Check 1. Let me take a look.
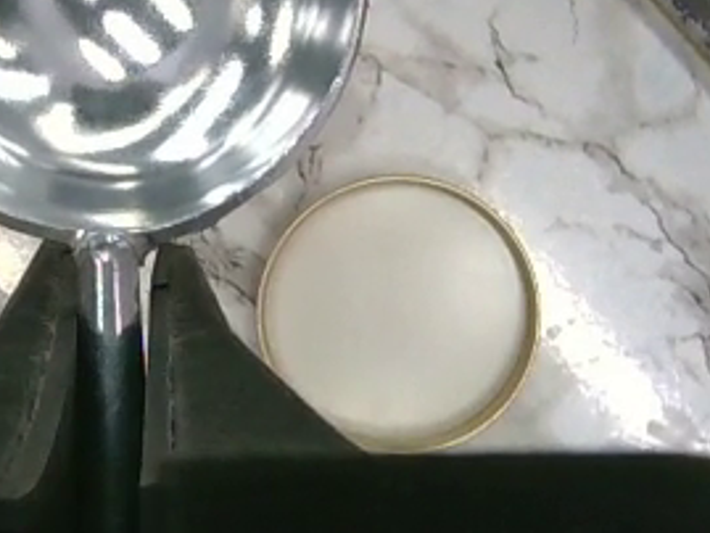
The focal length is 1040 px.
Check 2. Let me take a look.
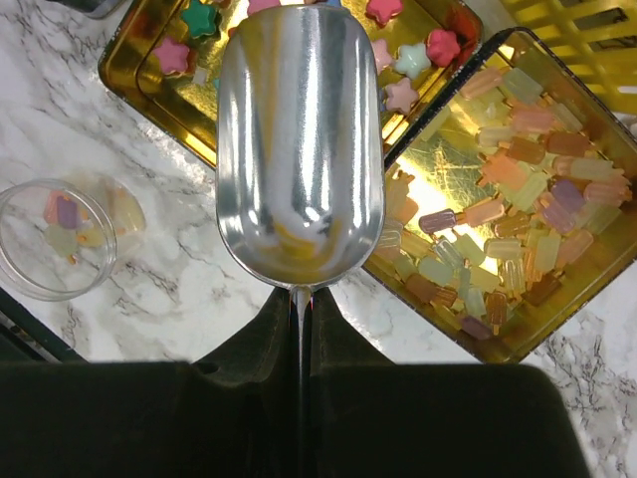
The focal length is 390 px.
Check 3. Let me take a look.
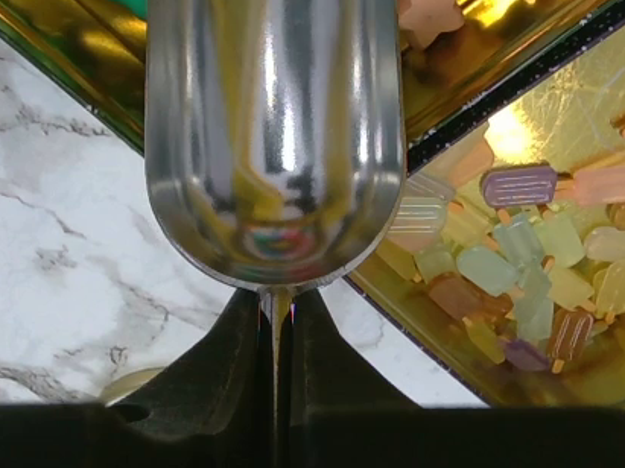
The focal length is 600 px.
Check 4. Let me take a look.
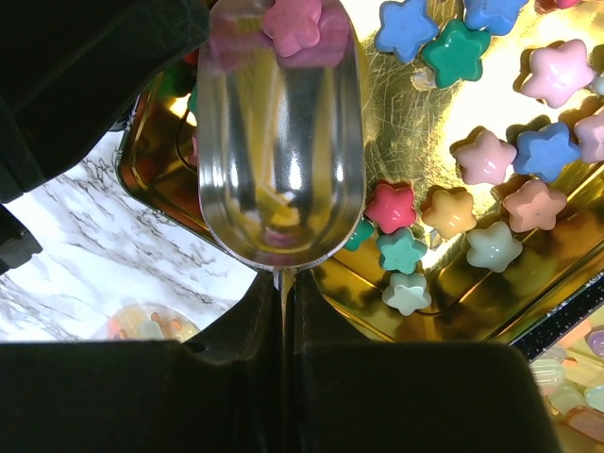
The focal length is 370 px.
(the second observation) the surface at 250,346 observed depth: 8.6cm
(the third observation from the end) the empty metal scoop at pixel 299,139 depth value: 12.6cm
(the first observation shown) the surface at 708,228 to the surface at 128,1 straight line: 27.3cm
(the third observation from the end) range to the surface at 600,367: 34.3cm
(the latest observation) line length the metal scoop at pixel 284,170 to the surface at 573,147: 11.4cm
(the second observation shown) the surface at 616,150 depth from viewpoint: 26.7cm
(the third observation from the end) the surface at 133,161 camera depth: 30.0cm
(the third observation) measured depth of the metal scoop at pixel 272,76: 12.6cm
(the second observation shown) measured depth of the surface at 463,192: 29.6cm
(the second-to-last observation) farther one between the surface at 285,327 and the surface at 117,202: The surface at 117,202
